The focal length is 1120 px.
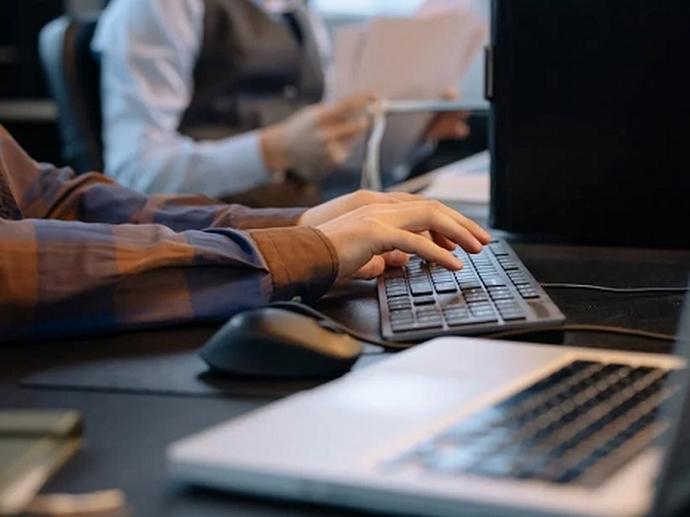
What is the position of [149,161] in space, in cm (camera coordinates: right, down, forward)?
(-40, -20, 231)

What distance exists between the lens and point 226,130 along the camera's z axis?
2.50 meters

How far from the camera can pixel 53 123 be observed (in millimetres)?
3492

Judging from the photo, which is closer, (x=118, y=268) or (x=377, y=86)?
(x=118, y=268)

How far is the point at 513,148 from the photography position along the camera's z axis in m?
1.28

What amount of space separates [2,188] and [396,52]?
1101 mm

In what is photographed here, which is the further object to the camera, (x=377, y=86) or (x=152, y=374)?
(x=377, y=86)

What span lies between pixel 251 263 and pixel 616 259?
0.47 metres

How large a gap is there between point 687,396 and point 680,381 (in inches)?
0.5

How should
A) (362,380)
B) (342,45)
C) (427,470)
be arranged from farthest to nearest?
(342,45) > (362,380) > (427,470)

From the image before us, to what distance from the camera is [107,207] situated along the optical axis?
1234 millimetres

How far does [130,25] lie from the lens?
2.33 m

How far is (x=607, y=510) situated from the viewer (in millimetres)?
447

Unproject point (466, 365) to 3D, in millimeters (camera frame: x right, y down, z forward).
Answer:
(73, 64, 672)

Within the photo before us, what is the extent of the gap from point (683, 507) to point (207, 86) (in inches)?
82.5

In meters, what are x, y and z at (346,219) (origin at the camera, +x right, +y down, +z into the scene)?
(0.00, -0.03, 0.99)

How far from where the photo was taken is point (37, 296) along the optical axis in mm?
815

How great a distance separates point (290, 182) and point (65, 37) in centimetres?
54

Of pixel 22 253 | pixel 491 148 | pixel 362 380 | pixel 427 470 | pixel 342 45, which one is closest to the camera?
pixel 427 470

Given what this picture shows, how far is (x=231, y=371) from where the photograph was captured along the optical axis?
725mm

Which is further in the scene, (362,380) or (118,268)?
(118,268)

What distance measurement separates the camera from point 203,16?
94.9 inches

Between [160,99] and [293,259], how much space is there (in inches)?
59.4
